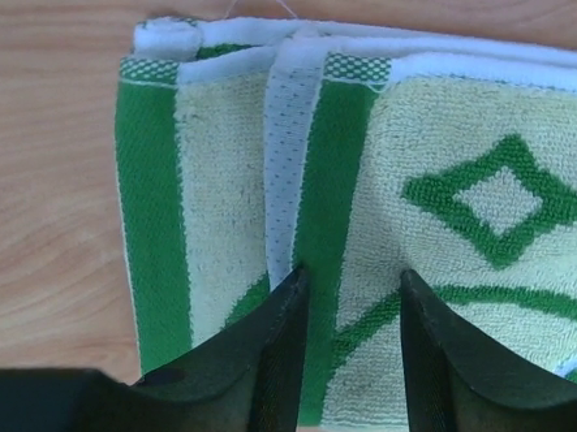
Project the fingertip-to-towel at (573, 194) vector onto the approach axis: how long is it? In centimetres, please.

1.4

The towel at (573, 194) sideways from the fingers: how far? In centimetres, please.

6.1 to the right

